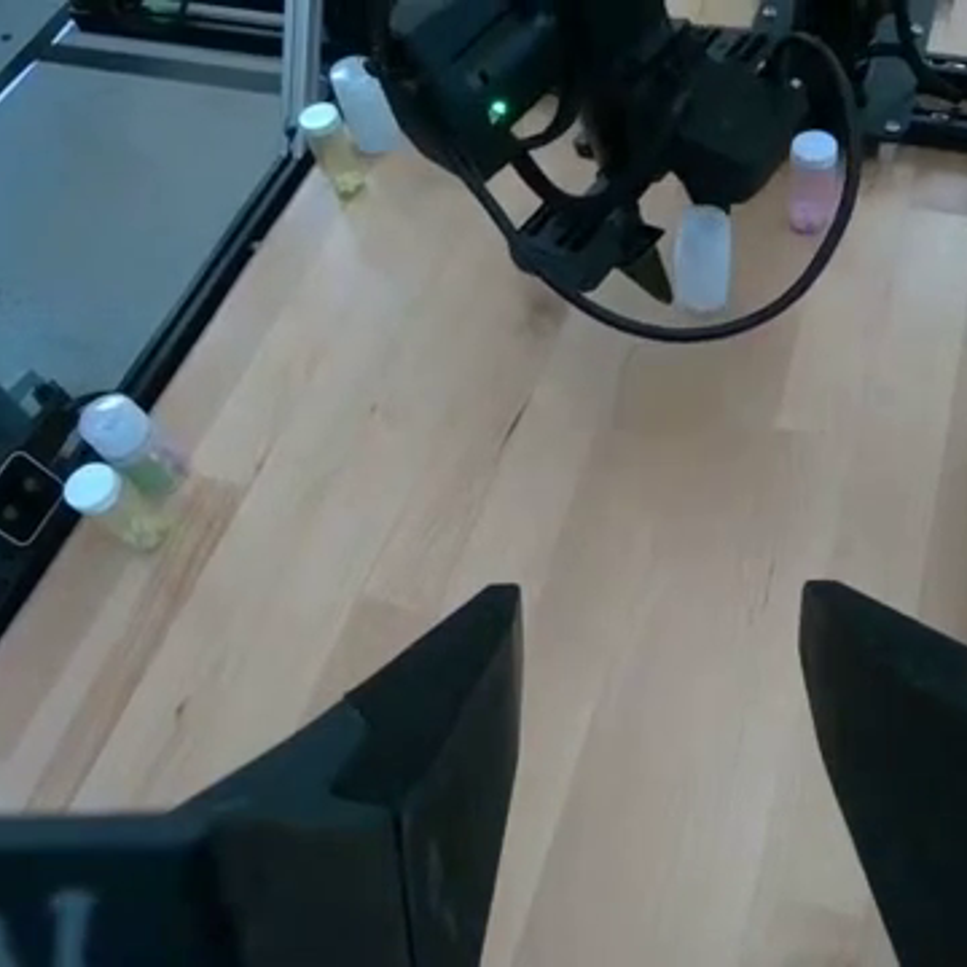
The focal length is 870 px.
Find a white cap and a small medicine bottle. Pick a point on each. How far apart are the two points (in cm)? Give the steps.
White cap: at (92, 487), depth: about 45.4 cm
Small medicine bottle: at (116, 428), depth: about 47.5 cm
Difference across the image: about 3.2 cm
Depth difference = 47.5 - 45.4 = 2.1 cm
Straight-line distance = sqrt(difference across the image^2 + depth difference^2) = sqrt(3.2^2 + 2.1^2) = 3.8 cm
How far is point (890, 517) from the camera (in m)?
0.465
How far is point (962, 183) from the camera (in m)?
0.580
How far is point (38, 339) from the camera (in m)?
1.664
